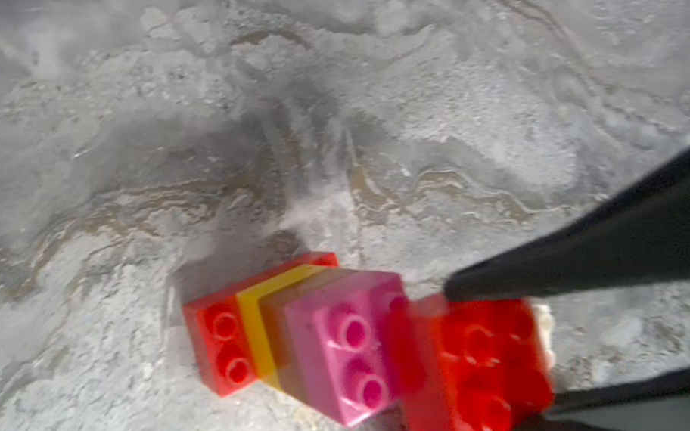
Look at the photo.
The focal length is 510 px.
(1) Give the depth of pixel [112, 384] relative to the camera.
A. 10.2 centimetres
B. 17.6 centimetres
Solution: B.
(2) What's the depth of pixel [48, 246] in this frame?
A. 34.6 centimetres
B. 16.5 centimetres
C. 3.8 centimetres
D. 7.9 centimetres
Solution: B.
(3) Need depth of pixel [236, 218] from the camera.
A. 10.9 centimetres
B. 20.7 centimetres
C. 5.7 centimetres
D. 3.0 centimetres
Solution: B.
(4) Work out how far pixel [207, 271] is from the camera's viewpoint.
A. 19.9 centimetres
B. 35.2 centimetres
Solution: A.
